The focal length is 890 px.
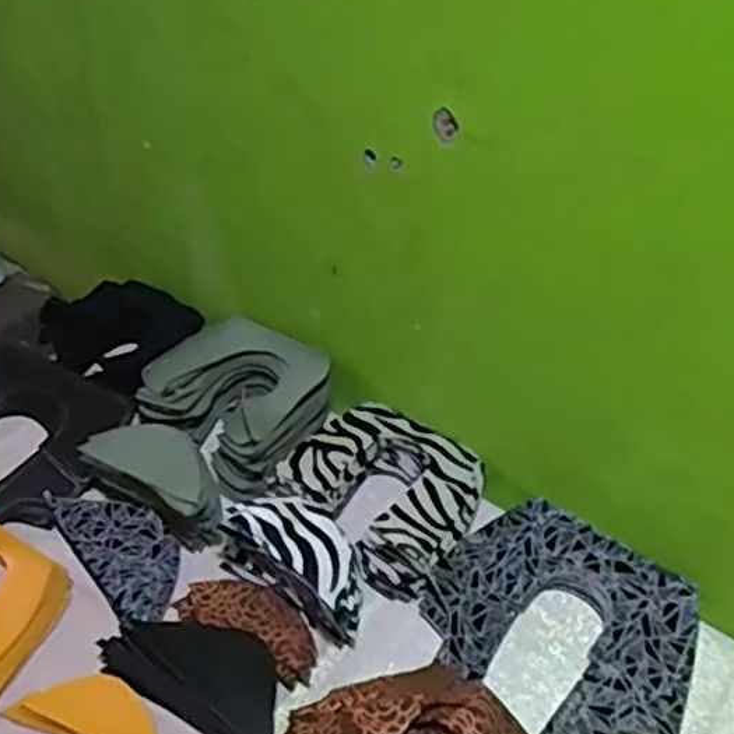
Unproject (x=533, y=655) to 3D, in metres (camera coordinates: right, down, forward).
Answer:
(0.130, 0.227, 0.707)

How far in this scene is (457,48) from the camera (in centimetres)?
58.6

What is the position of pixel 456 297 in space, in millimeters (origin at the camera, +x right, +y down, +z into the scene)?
(71, -56, 713)

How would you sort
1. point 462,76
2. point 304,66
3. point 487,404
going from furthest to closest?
point 487,404 → point 304,66 → point 462,76

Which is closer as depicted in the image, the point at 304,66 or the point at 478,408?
the point at 304,66

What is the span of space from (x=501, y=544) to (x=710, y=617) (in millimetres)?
173

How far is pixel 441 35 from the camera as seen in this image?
58.9cm

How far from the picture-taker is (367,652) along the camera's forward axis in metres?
0.700

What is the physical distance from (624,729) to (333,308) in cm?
41.0

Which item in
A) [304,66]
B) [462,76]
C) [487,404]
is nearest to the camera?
[462,76]

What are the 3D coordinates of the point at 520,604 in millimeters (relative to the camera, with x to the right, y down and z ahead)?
(123, 191, 721)

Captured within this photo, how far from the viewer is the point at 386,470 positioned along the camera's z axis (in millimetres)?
813

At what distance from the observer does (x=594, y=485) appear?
2.434ft

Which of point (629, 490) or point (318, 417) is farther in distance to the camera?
point (318, 417)

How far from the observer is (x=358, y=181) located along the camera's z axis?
0.692 m

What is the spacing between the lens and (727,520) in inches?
26.78

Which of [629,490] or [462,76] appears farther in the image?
[629,490]

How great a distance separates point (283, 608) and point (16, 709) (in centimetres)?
20.9

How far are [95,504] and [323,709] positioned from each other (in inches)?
10.73

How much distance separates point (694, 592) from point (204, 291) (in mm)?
543

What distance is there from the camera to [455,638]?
26.57 inches

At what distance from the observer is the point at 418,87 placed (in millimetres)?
620

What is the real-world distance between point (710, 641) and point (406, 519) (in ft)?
0.845
